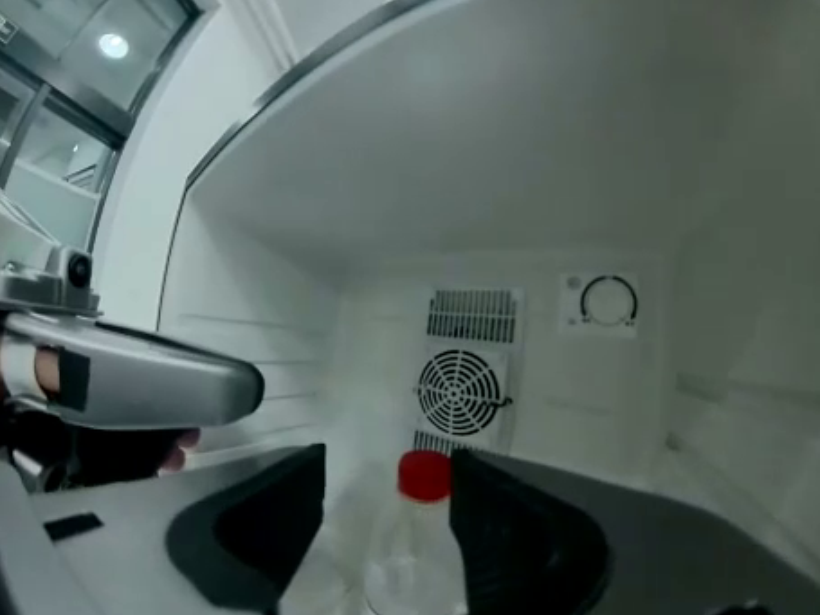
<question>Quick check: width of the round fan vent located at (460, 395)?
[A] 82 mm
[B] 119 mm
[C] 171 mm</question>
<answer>A</answer>
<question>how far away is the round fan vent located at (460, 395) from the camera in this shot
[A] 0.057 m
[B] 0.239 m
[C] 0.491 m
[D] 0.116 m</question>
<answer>B</answer>
